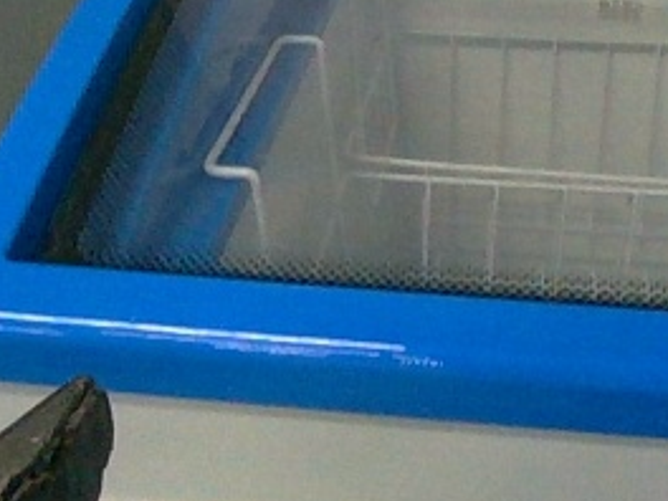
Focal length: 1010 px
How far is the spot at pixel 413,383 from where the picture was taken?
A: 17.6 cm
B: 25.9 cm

B

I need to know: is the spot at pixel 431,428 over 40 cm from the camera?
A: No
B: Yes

A

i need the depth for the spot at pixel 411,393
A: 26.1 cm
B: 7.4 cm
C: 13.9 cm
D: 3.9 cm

A

